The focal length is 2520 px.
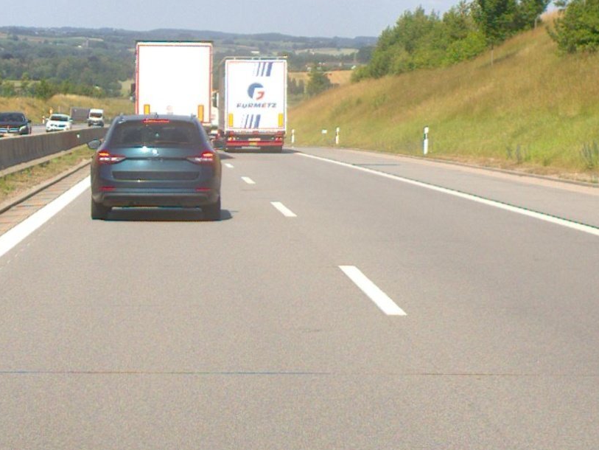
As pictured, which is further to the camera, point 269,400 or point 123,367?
point 123,367

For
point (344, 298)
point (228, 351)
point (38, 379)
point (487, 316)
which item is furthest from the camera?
point (344, 298)

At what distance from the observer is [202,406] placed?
12983 mm

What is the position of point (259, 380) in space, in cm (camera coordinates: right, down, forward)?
(-22, 87, 1423)

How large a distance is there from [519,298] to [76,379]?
687 centimetres

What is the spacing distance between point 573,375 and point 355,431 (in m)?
2.87

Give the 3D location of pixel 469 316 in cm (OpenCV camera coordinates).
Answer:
(126, 67, 1881)

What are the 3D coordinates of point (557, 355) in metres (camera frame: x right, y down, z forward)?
(1.60, 0.81, 15.83)

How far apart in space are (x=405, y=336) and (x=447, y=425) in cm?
474

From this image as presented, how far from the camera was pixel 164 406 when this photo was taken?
509 inches

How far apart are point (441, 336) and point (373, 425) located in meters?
4.84

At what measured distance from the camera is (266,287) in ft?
70.9

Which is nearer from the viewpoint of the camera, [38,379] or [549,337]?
[38,379]

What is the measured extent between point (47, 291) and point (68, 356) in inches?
211

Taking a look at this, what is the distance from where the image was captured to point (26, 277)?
2287 centimetres

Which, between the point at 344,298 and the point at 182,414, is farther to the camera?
the point at 344,298

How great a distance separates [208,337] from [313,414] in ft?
14.1

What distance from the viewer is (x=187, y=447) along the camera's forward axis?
11.4 m

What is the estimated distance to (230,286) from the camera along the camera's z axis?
2152 cm

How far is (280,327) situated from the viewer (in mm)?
17663

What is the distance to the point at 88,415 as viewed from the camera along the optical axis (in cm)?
1251

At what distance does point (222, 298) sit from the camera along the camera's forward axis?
20.0 m

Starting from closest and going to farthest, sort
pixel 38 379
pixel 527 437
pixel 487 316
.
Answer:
pixel 527 437, pixel 38 379, pixel 487 316
